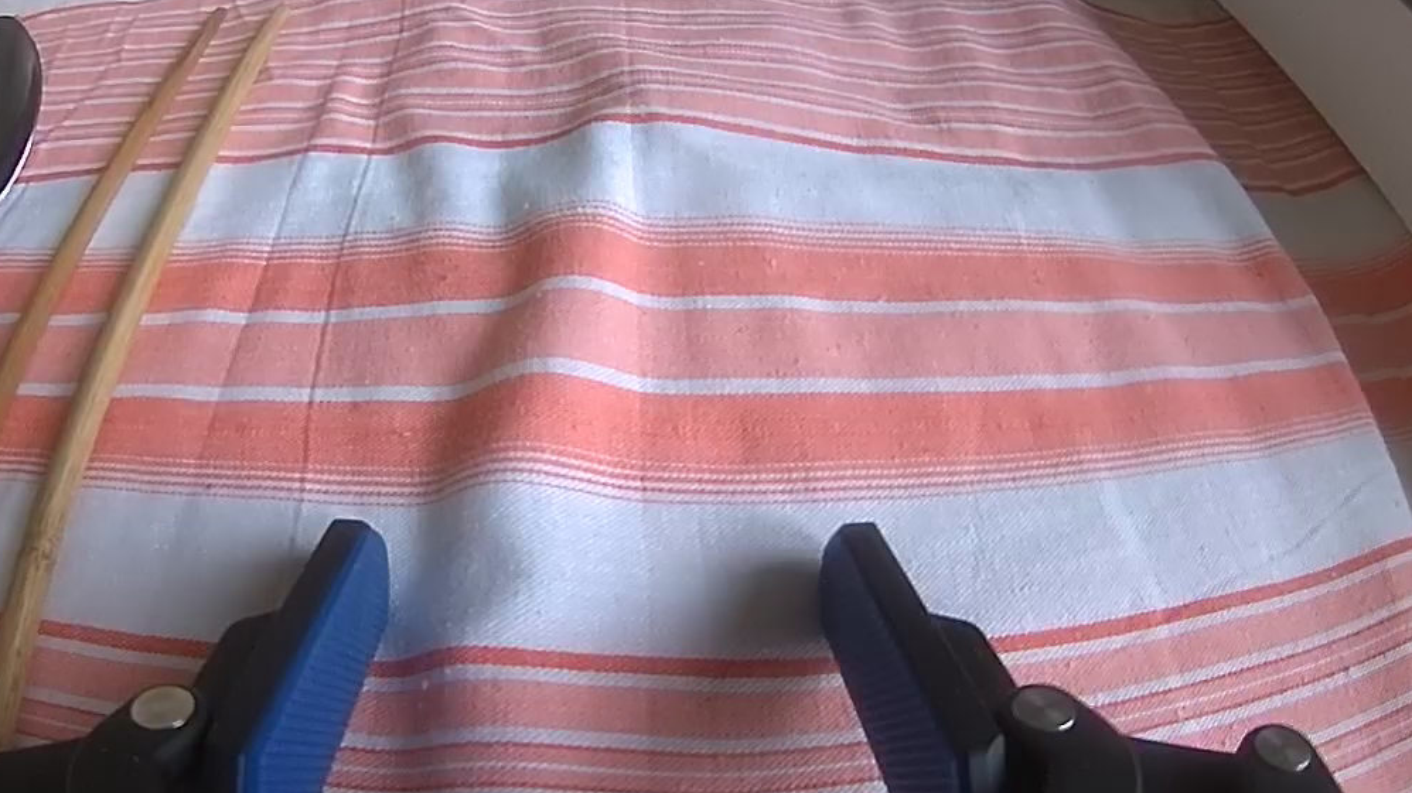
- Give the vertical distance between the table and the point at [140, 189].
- It's 0.0in up.
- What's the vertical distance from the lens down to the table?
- The camera is at 4.5in.
